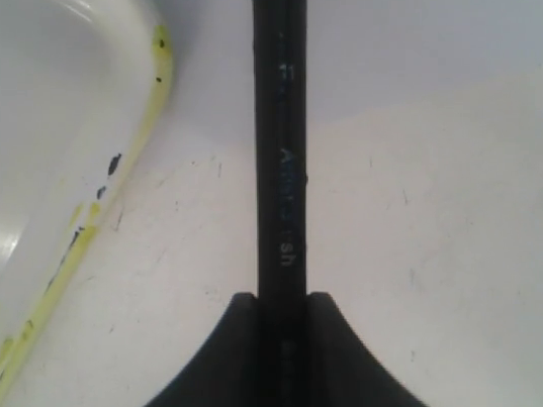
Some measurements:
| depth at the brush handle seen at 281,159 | 0.10m |
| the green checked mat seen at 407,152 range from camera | not in frame |
